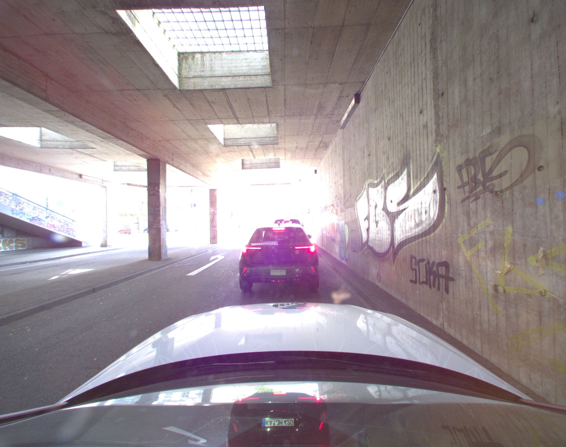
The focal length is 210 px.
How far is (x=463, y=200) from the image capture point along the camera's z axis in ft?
7.96

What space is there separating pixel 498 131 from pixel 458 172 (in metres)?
0.56

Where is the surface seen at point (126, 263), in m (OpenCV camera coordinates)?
(-5.98, 1.53, 7.87)

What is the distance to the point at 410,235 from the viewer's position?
3.51 meters

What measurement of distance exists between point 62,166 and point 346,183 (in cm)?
1524

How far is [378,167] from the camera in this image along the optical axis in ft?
15.1

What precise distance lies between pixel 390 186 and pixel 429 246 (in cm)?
149

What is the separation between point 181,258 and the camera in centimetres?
904

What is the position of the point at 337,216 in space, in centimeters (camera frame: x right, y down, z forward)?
(199, -22, 837)

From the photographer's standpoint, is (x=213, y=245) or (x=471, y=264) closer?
(x=471, y=264)

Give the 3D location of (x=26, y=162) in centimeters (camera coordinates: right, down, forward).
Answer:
(-1334, -300, 1083)

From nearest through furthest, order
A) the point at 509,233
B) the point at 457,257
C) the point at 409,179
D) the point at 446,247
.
1. the point at 509,233
2. the point at 457,257
3. the point at 446,247
4. the point at 409,179

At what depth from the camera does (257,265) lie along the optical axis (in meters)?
4.32

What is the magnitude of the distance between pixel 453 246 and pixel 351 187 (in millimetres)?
4206

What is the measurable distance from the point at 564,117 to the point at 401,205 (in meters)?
2.21

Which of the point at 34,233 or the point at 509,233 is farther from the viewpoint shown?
the point at 34,233

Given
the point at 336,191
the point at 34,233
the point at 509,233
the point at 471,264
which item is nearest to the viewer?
the point at 509,233

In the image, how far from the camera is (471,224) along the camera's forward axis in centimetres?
234

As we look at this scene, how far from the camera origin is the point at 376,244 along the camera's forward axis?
4.79 m

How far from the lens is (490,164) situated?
211 cm

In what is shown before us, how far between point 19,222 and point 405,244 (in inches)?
769

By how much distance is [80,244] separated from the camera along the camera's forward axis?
51.1ft

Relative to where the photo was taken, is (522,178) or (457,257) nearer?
(522,178)
